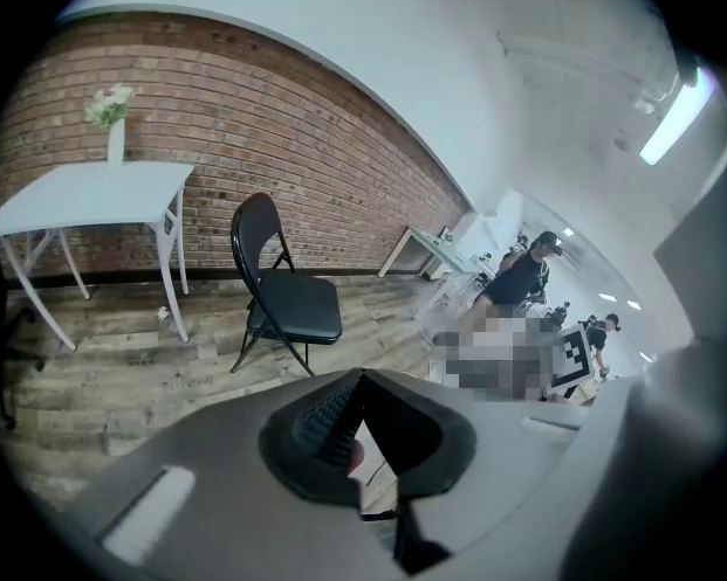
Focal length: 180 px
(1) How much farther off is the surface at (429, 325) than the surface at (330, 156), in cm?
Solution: 108.1
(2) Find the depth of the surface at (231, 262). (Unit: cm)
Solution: 105.5
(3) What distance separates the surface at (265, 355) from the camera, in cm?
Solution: 89.2
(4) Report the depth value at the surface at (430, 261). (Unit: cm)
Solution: 292.7
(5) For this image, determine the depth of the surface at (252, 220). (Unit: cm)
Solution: 45.1
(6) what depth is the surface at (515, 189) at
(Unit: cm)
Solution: 212.1
